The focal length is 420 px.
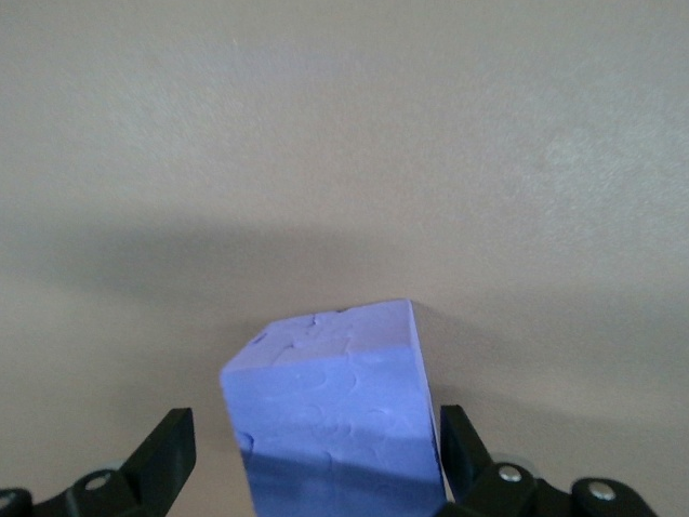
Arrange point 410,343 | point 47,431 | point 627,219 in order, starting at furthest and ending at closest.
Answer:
point 47,431 > point 627,219 > point 410,343

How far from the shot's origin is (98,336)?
19.5cm

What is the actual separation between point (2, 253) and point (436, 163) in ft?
0.67

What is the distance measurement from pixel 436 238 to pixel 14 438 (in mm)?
229

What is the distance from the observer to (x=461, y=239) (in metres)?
0.17

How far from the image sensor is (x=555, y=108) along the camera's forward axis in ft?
0.52

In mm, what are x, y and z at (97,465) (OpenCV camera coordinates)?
(-121, 102, 204)

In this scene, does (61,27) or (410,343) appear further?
(61,27)

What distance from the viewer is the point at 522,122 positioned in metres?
0.16

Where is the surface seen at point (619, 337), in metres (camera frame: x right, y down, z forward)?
(0.110, 0.032, 0.165)

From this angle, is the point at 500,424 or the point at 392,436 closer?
the point at 392,436

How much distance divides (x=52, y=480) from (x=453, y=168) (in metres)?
0.24

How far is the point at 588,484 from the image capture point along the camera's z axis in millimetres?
98

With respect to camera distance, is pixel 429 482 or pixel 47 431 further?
pixel 47 431

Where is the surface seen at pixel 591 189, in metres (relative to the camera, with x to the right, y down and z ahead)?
(0.095, -0.026, 0.160)

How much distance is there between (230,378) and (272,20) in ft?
0.45

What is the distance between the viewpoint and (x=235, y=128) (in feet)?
0.57

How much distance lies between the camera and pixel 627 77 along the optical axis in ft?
0.50

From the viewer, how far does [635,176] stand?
6.18 inches

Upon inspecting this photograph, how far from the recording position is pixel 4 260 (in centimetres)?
19.7

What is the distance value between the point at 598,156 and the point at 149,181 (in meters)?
0.18

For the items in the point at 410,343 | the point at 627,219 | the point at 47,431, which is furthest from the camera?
the point at 47,431

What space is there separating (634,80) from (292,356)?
0.16 m
